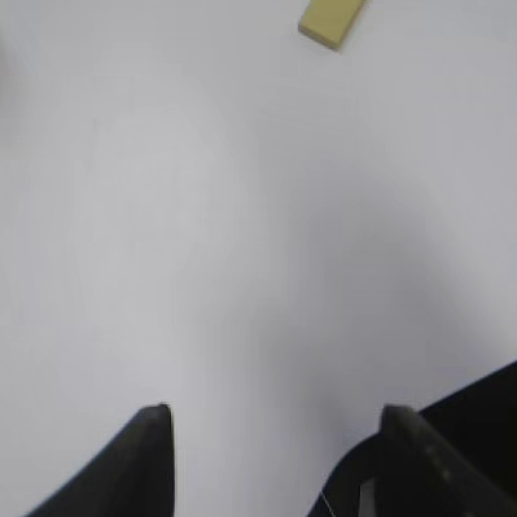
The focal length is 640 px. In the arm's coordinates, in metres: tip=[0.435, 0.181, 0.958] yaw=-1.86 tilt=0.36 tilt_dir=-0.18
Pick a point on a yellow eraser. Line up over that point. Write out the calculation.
Yellow eraser: pixel (334, 18)
Going straight down, the gripper lands at: (282, 352)
Offset right in the picture ≈ 0.023 m
Offset up in the picture ≈ 0.155 m
Picture right, in the arm's axes = (cos(yaw), sin(yaw)) = (cos(-1.86), sin(-1.86)) = (-0.285, -0.958)
Picture up, in the arm's axes = (-sin(yaw), cos(yaw)) = (0.958, -0.285)
Move = offset right × picture right + offset up × picture up = 0.023 × (-0.285, -0.958) + 0.155 × (0.958, -0.285) = (0.142, -0.066) m
Goal = tip + move = (0.435, 0.181) + (0.142, -0.066) = (0.577, 0.115) m
Distance to move = √(0.142² + (-0.066)²) = 0.157 m
Lined up already (within 0.02 m)? 0.157 ≥ 0.02, so no
